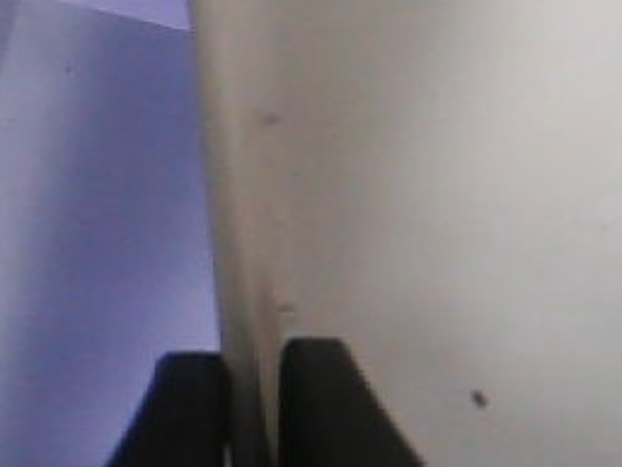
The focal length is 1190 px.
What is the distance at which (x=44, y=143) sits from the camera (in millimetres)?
1029

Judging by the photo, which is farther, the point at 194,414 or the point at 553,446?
the point at 553,446

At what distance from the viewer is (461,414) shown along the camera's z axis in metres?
0.15

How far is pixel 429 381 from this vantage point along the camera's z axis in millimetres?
148

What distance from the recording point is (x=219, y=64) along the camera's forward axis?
151 mm

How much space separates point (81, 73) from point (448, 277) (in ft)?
3.03

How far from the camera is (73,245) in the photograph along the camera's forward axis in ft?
3.36

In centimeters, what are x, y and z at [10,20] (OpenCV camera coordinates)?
(-25.9, -18.3, 100.7)

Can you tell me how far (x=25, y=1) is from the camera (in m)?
1.00

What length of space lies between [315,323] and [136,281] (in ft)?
2.94

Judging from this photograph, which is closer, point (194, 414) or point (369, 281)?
point (194, 414)

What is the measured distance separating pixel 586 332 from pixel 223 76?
0.180 feet

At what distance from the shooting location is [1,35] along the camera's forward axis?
1005 mm

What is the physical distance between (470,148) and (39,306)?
0.91m

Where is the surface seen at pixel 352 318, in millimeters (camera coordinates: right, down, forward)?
(5, 10, 148)

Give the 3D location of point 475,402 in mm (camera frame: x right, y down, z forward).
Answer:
(20, 20, 148)

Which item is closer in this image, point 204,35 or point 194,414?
point 194,414

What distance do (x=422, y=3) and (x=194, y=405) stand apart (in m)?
0.07

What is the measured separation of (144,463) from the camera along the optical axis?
3.64 inches

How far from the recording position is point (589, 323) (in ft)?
0.49

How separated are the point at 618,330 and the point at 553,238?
0.044 feet
